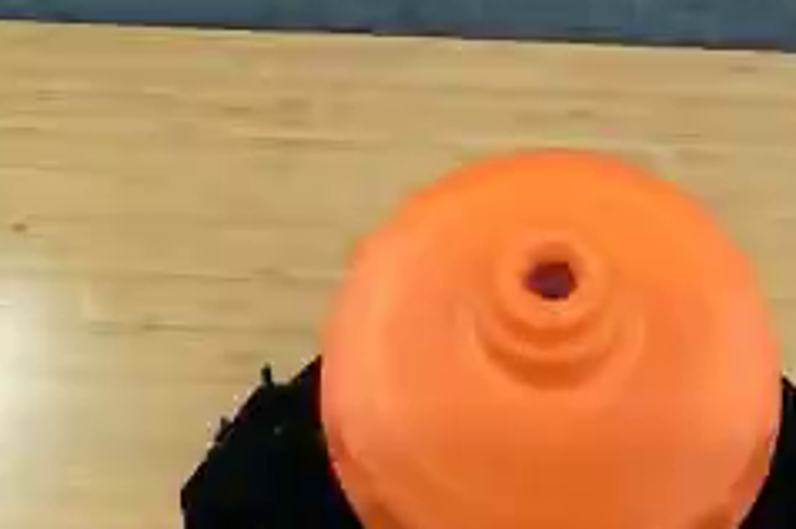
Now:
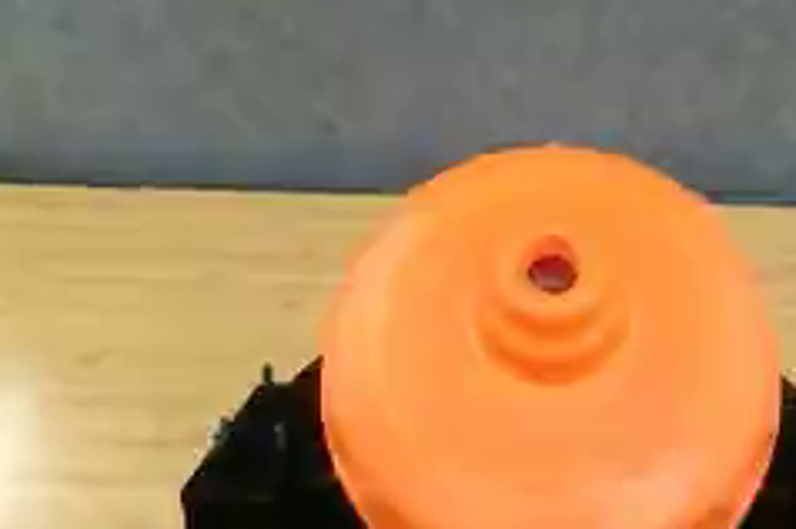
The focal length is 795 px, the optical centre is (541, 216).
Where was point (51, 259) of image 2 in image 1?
out of view
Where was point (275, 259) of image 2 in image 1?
[255, 111]
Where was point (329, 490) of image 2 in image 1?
on the gripper
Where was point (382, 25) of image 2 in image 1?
out of view
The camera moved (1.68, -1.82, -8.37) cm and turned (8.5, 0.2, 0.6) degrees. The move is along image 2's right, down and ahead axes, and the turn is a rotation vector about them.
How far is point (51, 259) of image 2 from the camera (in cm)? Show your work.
Same point in image 1: out of view, so can't triangulate
Estimated depth ≈ 50.0 cm
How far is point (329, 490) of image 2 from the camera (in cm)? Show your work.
Same point in image 1: it moves with the camera, so can't triangulate
Estimated depth ≈ 13.6 cm
